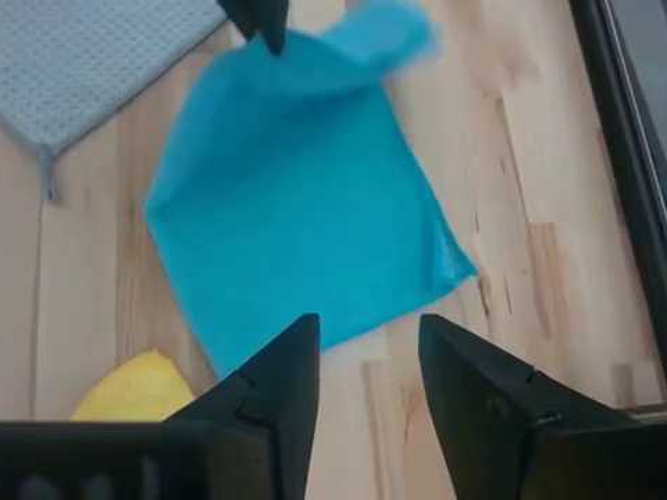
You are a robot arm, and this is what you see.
Of right or left, which half of the picture lacks the part of the yellow towel seen at (141, 393)?
Right.
If you covered the half of the photo that doesn't show the part of the yellow towel seen at (141, 393), which half would stay visible, right or left?
Left.
